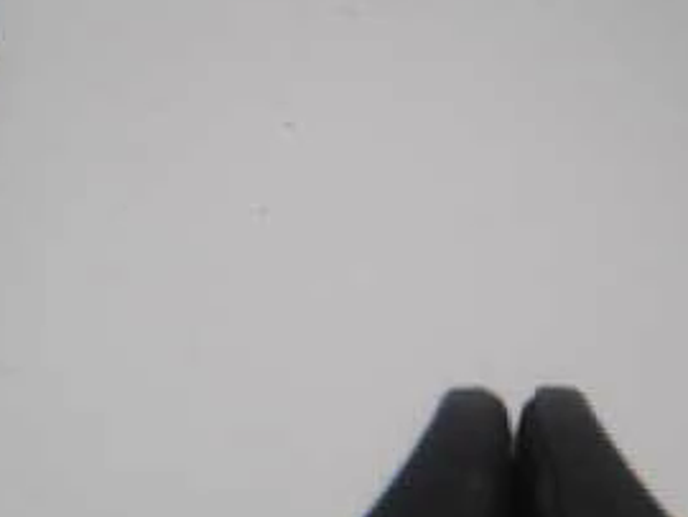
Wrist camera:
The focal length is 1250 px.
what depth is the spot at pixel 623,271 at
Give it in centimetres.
Approximately 44.7 cm.
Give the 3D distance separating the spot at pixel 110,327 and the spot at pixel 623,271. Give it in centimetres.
Approximately 17.8 cm.
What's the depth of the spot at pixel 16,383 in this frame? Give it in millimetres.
Approximately 400 mm.
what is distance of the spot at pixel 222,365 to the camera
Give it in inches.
Approximately 16.0 in.
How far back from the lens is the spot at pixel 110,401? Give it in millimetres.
Approximately 392 mm.
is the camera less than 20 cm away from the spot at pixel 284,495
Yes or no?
No.
